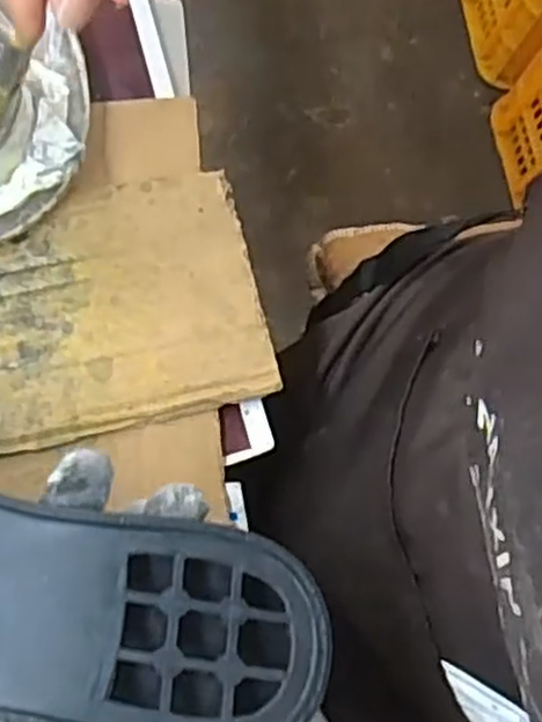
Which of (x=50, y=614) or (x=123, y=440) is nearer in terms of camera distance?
(x=50, y=614)

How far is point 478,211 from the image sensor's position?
1336 millimetres

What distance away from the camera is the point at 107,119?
1.430ft

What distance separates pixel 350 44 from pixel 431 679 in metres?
1.223

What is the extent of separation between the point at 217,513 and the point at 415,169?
3.466ft

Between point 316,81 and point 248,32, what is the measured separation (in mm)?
141

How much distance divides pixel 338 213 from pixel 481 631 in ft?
3.392

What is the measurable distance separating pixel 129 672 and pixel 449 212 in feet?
3.936

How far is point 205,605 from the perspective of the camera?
0.817 ft

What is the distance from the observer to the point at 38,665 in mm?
231

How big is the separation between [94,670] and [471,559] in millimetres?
183

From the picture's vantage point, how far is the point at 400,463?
1.291ft

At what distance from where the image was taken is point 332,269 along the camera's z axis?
645 mm

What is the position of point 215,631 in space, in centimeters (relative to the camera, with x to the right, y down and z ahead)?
(-1.8, 8.4, 25.6)

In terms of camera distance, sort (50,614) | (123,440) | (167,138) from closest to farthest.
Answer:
(50,614)
(123,440)
(167,138)

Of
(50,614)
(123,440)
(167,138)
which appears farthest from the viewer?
(167,138)

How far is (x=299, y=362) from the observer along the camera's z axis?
0.531 metres

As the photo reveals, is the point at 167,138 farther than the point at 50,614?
Yes

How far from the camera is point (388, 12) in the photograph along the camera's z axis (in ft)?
4.582

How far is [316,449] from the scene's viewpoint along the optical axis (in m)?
0.444

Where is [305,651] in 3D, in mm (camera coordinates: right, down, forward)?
(9, 88, 252)

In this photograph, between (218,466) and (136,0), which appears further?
(136,0)

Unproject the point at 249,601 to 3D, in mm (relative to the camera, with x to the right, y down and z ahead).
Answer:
(-8, 74, 255)
